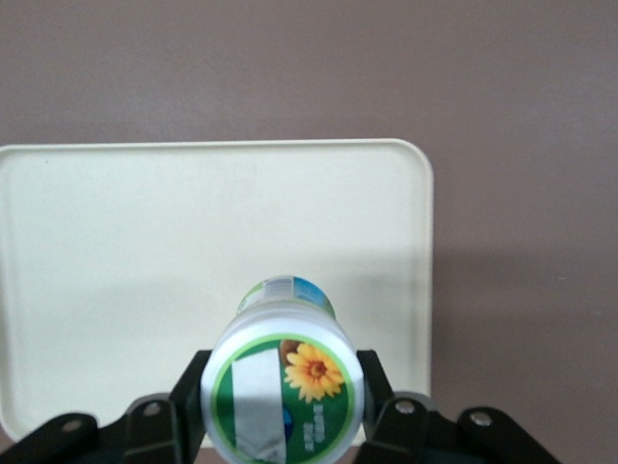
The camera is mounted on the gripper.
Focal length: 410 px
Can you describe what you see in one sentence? A white container with a green label and a yellow flower on its lid is between the black fingers of a gripper, above a pale rectangular tray on a brownish surface.
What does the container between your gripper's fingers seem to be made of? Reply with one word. Plastic
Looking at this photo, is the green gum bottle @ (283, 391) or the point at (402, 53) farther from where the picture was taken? the point at (402, 53)
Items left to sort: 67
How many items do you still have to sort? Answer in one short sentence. I still have 67 items to sort.
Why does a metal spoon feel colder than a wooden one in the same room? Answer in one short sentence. Metal conducts heat away from your hand faster than wood does.
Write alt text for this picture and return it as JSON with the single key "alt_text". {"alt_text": "Black gripper fingers around a white container with a flower on its green lid label, over an off-white tray"}
